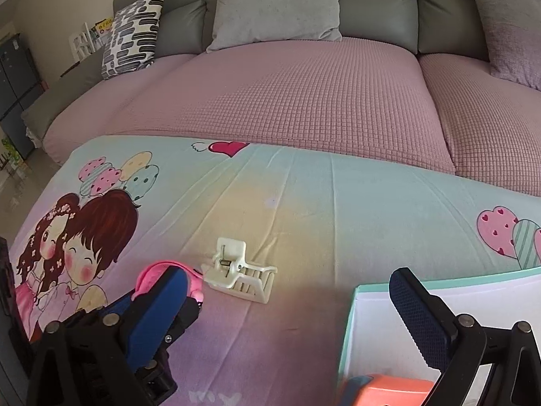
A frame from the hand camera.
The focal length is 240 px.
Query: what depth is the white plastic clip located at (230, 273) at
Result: In camera coordinates, the white plastic clip located at (230, 273) has a depth of 15.3 centimeters.
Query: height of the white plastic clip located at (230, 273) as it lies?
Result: The white plastic clip located at (230, 273) stands 4.1 centimeters high.
